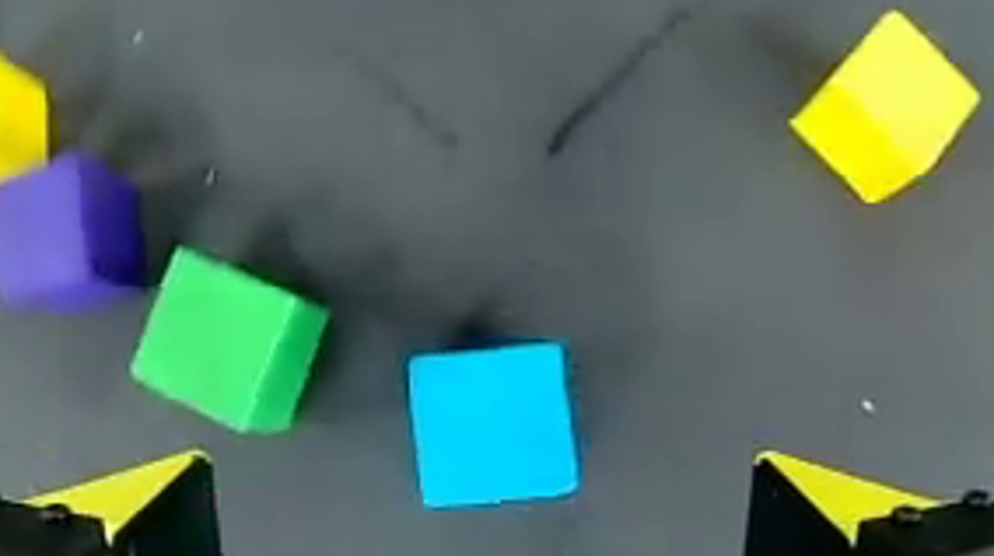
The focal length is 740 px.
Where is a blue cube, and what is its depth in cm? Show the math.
Pixel: (491, 421)
Endpoints: (410, 435), (570, 418)
Span in pixels = √((570 - 410)² + (435 - 418)²) = 161 px
True span ≈ 3.0 cm
Distance = focal length · true span / span in pixels = 740 · 3.0 / 161 = 13.8 cm
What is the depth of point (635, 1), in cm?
18.9
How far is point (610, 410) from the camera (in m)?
0.164
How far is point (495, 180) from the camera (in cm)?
17.8
